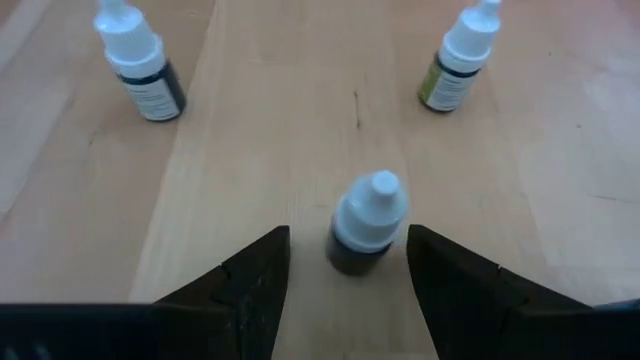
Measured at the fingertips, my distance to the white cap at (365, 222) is 32 mm.
